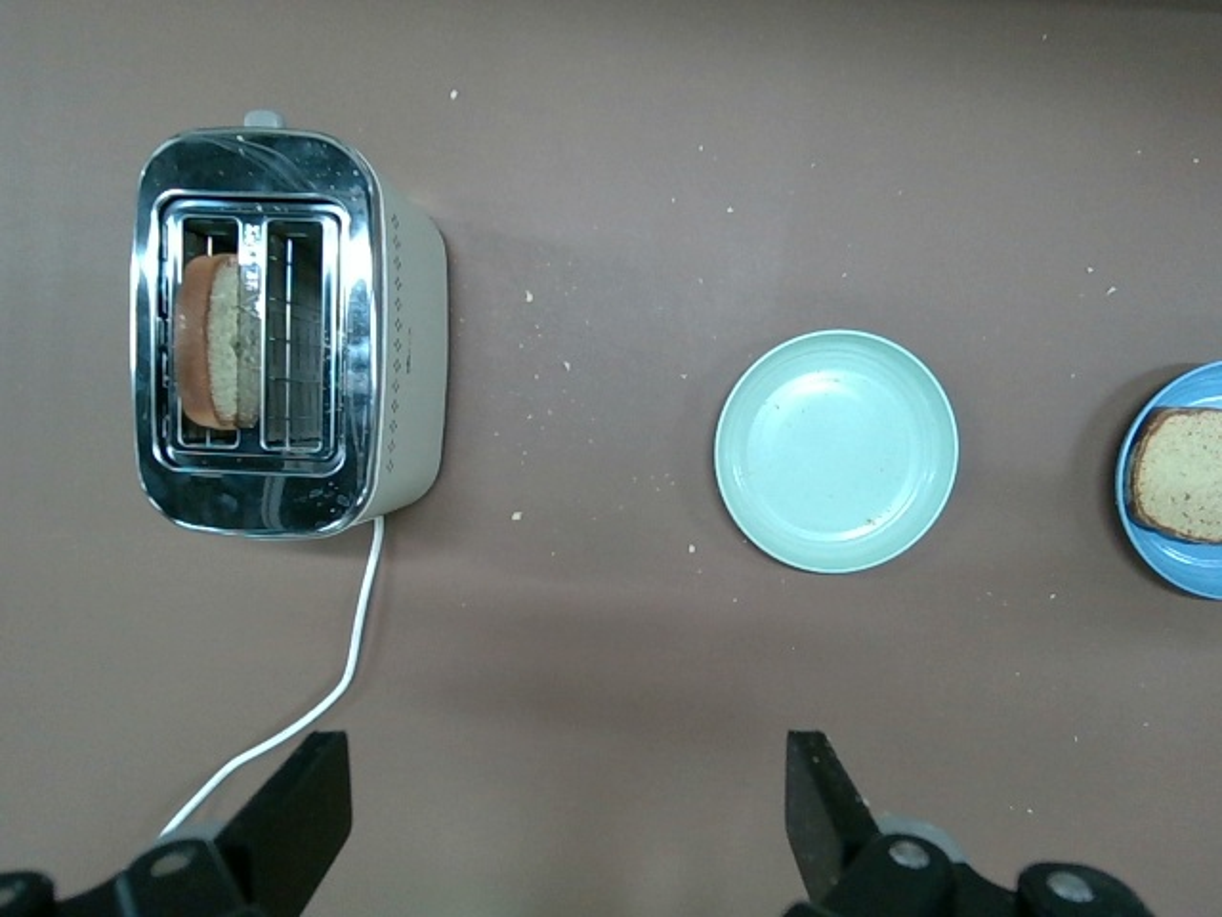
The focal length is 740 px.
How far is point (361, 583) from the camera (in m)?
0.636
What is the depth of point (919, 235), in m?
0.606
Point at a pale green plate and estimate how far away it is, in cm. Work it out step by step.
Position in the image: (837, 451)
Opposite edges: (715, 452), (959, 452)
Apparent size = 959 − 715 = 244 px
Actual size ≈ 19.9 cm
Depth = focal length × actual size ÷ apparent size = 740 × 19.9 ÷ 244 = 60.4 cm
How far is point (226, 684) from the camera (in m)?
0.648
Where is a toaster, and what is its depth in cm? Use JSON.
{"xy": [287, 363], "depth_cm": 47.3}
